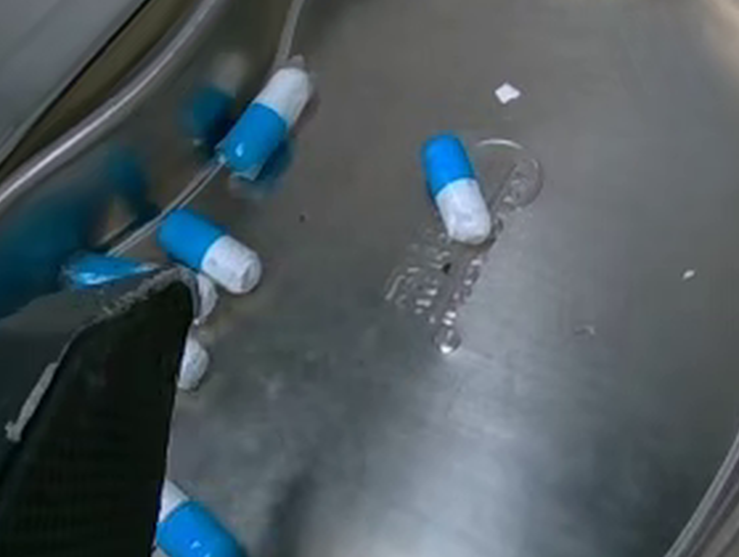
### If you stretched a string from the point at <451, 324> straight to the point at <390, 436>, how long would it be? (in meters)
approx. 0.020 m

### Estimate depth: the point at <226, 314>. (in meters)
approx. 0.164 m

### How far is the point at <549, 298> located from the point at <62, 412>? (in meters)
approx. 0.101 m

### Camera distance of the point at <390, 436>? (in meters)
approx. 0.152 m

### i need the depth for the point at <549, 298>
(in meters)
approx. 0.161 m

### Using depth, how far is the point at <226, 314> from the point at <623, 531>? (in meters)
approx. 0.068 m

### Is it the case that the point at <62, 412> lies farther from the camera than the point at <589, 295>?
no

